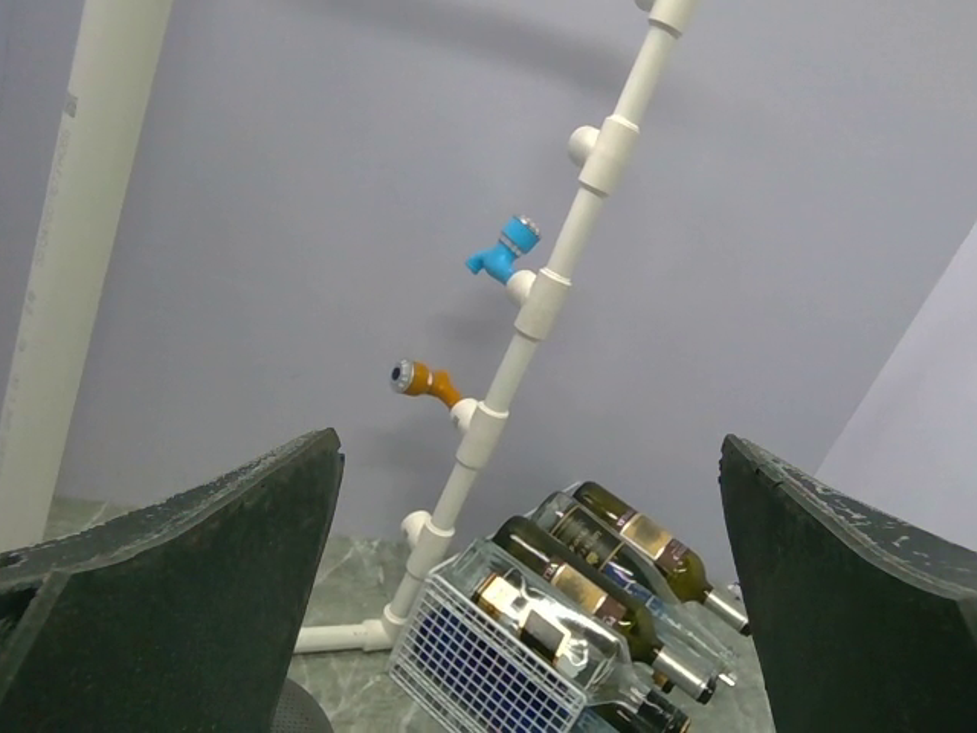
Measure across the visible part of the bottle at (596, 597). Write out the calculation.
Physical size ≈ 28.9 cm
Edges: (507, 521), (711, 694)
Size in pixels = sqrt((711 - 507)^2 + (694 - 521)^2) = 267 px
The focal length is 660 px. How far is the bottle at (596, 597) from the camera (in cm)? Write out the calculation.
Distance from the camera = focal length * physical size / size in pixels = 660 * 28.9 / 267 = 71.4 cm
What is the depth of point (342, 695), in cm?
68.2
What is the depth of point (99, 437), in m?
0.755
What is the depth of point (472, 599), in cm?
67.0
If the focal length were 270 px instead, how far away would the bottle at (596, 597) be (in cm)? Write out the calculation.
Distance from the camera = focal length * physical size / size in pixels = 270 * 28.9 / 267 = 29.2 cm
